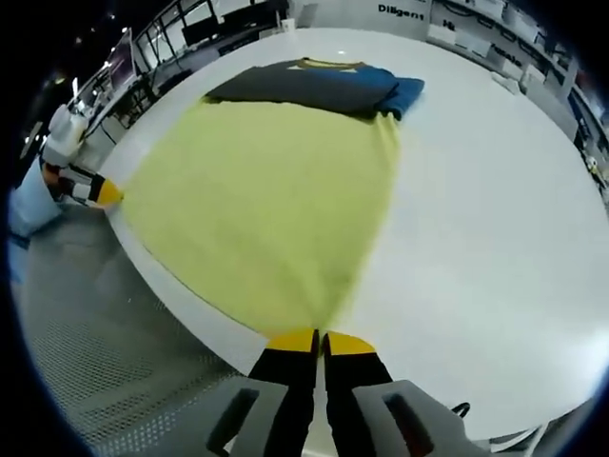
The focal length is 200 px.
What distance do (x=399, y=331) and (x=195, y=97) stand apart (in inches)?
20.24

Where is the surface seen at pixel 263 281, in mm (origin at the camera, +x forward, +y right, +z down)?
(134, -37, 29)

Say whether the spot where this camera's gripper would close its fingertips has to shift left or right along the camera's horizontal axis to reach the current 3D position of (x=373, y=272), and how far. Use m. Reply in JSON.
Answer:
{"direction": "right", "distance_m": 0.026}

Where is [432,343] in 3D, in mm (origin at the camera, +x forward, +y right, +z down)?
(106, 78, 70)

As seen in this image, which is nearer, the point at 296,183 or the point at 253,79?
the point at 296,183

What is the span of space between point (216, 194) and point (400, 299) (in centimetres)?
17.6

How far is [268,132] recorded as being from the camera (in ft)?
0.638

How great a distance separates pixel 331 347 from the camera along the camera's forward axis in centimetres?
9.0

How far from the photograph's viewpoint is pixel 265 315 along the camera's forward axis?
0.408 ft

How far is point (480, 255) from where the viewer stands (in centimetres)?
12.4

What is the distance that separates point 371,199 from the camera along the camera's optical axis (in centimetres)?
15.0

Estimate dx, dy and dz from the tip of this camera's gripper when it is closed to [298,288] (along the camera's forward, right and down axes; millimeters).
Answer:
(2, -24, -23)

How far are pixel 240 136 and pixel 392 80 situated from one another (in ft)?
0.812

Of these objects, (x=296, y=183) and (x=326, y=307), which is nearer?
(x=326, y=307)

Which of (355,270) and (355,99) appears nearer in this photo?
(355,270)

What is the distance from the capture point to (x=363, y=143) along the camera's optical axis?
0.576 feet

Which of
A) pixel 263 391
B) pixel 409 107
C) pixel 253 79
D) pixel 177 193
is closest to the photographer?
pixel 263 391

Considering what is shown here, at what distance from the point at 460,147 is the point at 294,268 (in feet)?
0.730

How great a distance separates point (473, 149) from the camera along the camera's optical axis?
0.556 ft

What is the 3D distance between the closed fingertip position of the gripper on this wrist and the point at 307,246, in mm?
55

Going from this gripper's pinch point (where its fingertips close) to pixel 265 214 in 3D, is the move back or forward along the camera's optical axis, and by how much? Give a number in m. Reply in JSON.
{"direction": "forward", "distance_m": 0.026}

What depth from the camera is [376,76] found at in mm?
237

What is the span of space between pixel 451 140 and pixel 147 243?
0.360 m

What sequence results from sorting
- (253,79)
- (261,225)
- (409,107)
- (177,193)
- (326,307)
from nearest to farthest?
(326,307), (261,225), (177,193), (409,107), (253,79)

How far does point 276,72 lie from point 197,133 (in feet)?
0.618

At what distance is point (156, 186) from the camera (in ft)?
0.621

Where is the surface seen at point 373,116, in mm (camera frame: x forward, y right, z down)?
(192, 64, -139)
